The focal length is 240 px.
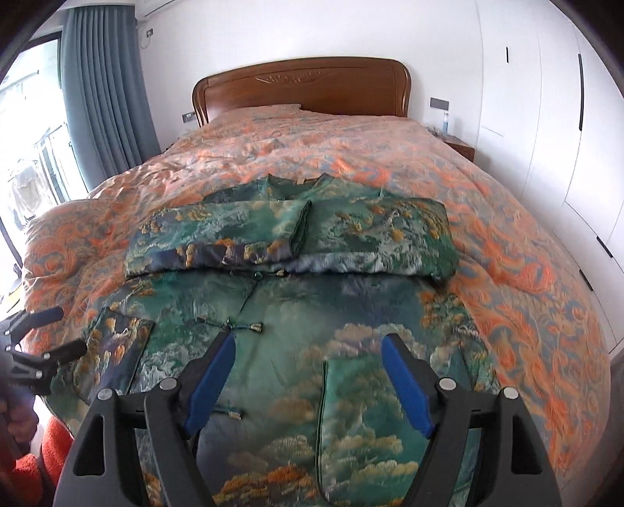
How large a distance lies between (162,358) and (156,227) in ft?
0.904

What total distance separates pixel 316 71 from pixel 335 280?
6.066 feet

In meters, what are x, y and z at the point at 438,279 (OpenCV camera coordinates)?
(0.157, 0.014, 0.255)

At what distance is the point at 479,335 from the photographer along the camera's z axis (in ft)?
0.612

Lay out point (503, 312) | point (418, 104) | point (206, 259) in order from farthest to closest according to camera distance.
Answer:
point (418, 104), point (206, 259), point (503, 312)

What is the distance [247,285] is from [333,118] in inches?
58.09

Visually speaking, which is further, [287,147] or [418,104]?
[418,104]

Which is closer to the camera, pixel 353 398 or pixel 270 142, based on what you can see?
pixel 353 398

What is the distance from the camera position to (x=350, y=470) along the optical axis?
0.411 ft

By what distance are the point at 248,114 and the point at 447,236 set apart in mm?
1611

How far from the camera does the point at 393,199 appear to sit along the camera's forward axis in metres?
0.333

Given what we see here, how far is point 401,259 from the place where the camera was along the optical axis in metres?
0.258

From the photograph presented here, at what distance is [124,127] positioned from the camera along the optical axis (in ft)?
4.444

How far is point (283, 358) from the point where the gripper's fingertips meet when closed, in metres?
0.086

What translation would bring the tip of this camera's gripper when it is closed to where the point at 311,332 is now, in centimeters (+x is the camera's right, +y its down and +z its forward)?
(0.3, 2.4, 8.7)

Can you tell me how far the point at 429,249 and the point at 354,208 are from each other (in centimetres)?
12.3

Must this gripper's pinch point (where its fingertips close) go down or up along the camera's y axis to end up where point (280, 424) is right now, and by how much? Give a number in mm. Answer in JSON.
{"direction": "down", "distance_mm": 87}

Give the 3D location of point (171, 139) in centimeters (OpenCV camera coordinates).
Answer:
(-137.2, -129.7, 187.2)

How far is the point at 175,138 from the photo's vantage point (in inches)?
73.32

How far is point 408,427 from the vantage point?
0.143 meters

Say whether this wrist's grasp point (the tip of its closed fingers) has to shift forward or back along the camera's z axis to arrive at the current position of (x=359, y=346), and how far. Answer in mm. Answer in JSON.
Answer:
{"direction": "forward", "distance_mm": 72}

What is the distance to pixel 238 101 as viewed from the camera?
1.527 m

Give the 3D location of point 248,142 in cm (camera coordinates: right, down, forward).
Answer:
(-28.3, -60.6, 101.5)

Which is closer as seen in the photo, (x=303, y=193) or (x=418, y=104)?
(x=303, y=193)

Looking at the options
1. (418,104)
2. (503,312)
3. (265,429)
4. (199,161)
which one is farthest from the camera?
(418,104)

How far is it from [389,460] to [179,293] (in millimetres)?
289

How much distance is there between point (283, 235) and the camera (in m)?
0.293
